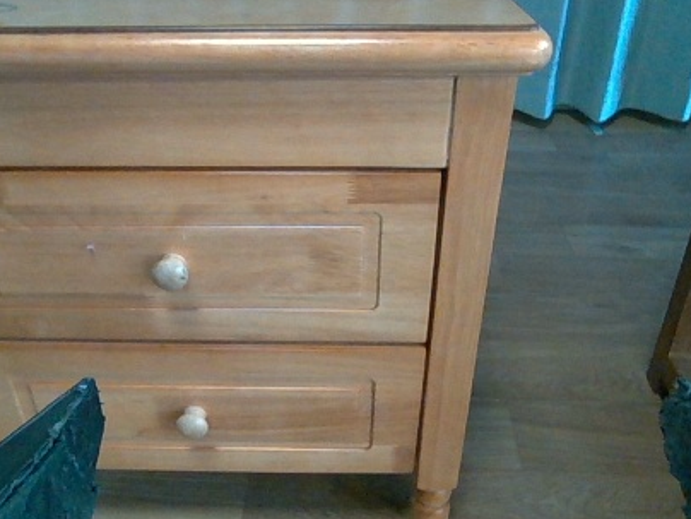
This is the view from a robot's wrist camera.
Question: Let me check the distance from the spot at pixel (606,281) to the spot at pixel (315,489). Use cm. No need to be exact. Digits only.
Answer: 58

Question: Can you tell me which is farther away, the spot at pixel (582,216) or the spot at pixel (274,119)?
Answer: spot at pixel (582,216)

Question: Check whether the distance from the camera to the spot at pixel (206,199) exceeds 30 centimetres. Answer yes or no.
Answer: yes

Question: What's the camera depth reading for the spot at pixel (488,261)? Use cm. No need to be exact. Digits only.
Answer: 49

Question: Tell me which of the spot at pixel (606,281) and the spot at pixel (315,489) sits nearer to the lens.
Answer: spot at pixel (315,489)

